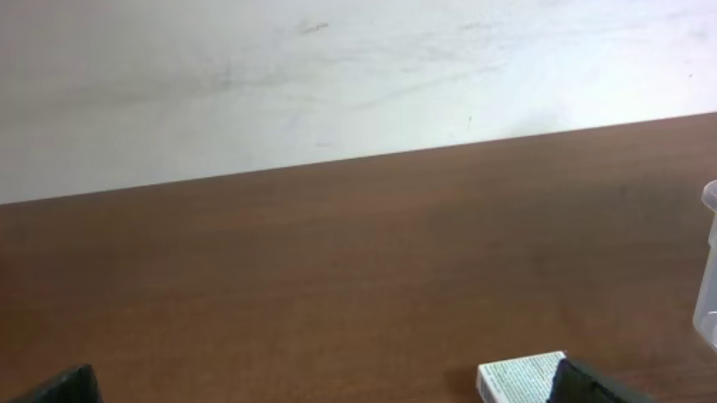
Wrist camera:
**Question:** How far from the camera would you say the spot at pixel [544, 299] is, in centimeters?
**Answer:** 34.9 centimeters

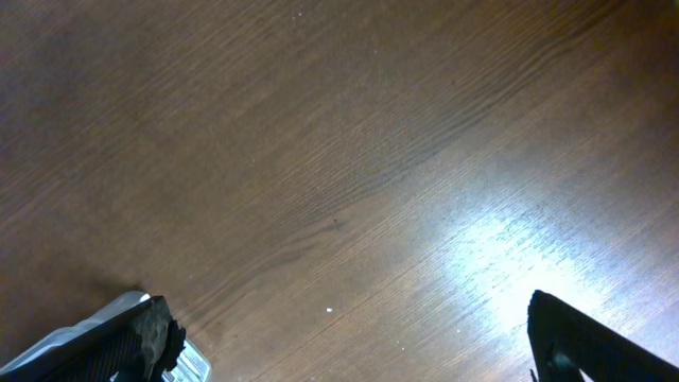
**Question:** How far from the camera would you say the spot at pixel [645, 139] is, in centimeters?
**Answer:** 33.7 centimeters

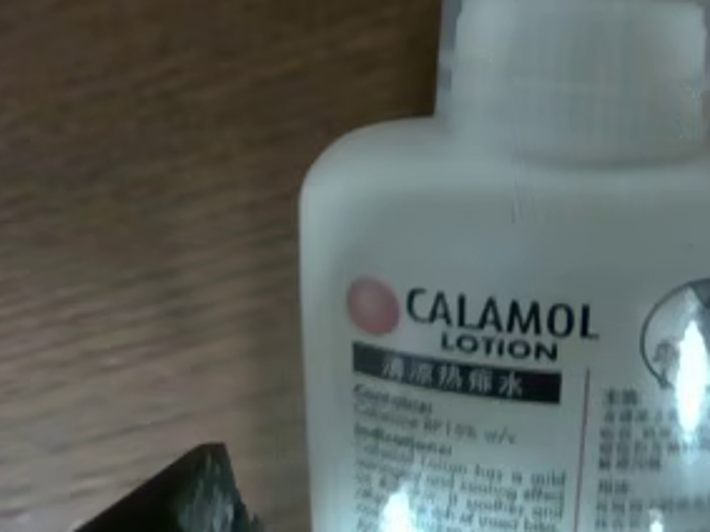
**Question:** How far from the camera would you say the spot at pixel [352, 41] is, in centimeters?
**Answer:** 10.8 centimeters

